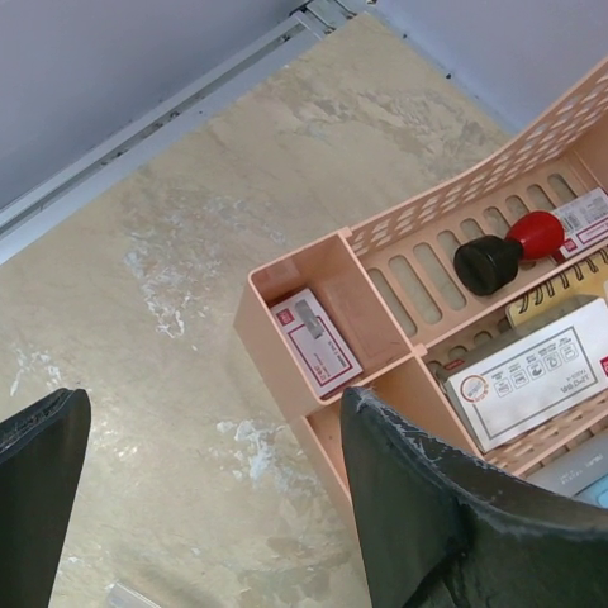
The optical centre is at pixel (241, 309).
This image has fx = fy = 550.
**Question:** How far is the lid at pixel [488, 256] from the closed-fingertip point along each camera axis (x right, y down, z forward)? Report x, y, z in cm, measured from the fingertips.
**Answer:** (17.9, -6.2, 22.8)

